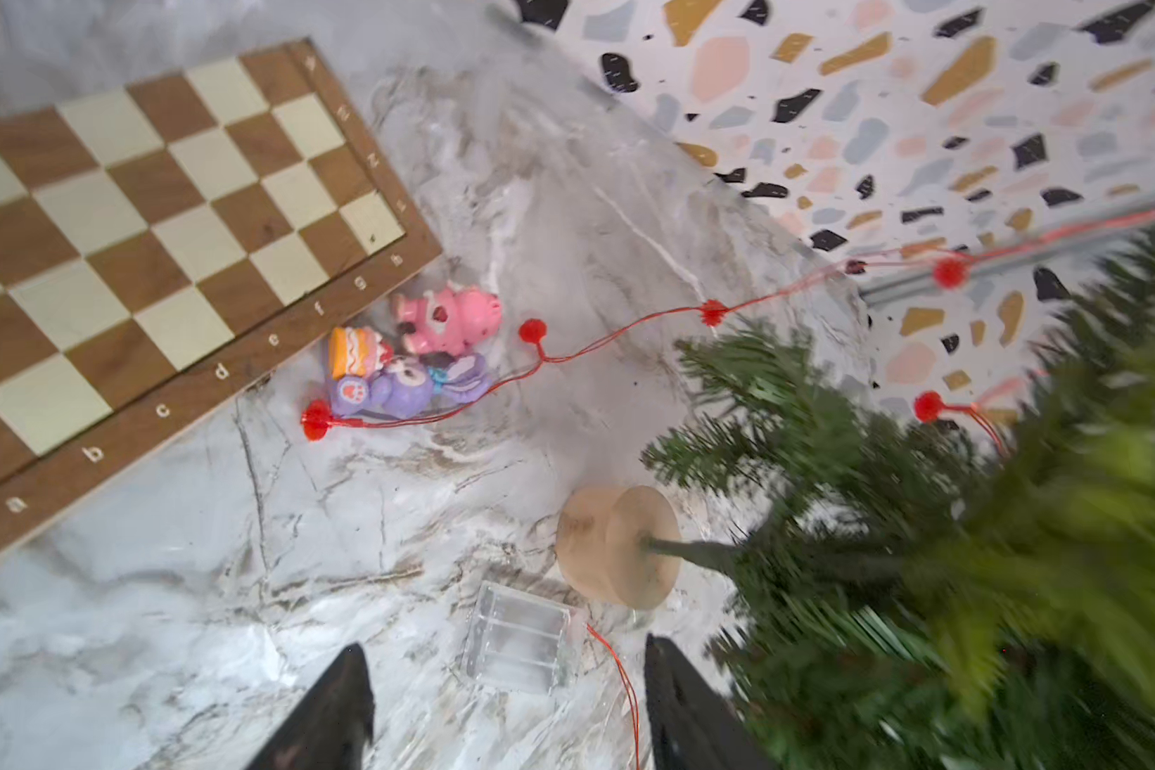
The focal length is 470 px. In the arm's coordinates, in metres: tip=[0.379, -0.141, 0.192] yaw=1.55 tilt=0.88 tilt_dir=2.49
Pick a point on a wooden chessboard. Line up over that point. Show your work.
Wooden chessboard: pixel (86, 264)
Spot straight below the gripper: (305, 566)
Offset right in the image ≈ -0.094 m
Offset up in the image ≈ 0.115 m
Image right, in the arm's axes = (cos(yaw), sin(yaw)) = (cos(1.55), sin(1.55)) = (0.021, 1.000)
Image up, in the arm's axes = (-sin(yaw), cos(yaw)) = (-1.000, 0.021)
Move = offset right × image right + offset up × image up = -0.094 × (0.021, 1.000) + 0.115 × (-1.000, 0.021) = (-0.117, -0.092) m
New position = tip + move = (0.379, -0.141) + (-0.117, -0.092) = (0.262, -0.233) m
Distance to move = √((-0.117)² + (-0.092)²) = 0.149 m
Lined up already (within 0.02 m)? 0.149 ≥ 0.02, so no
